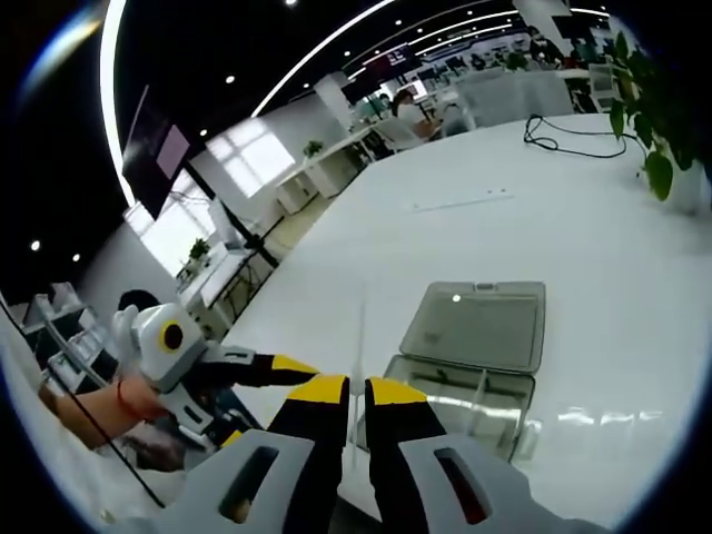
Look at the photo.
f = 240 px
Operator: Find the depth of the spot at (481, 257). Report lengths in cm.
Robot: 34.4 cm.
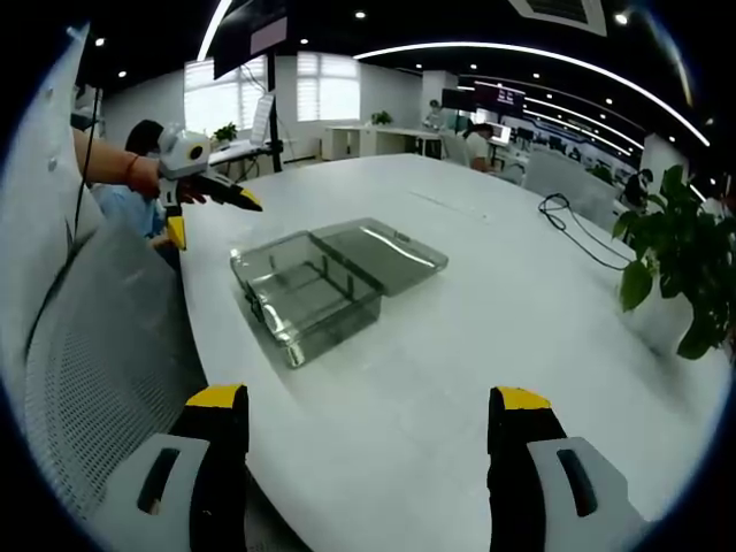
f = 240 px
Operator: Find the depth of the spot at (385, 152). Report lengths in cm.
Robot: 379.8 cm.
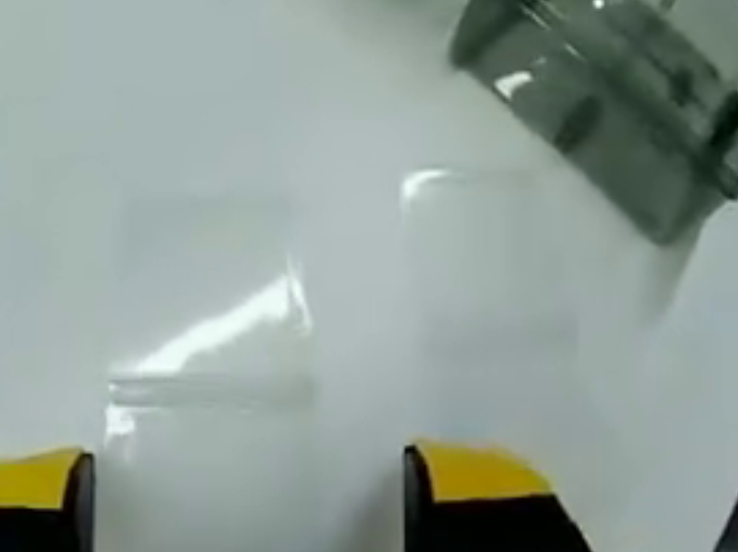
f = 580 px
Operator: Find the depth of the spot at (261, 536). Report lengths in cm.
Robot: 12.8 cm.
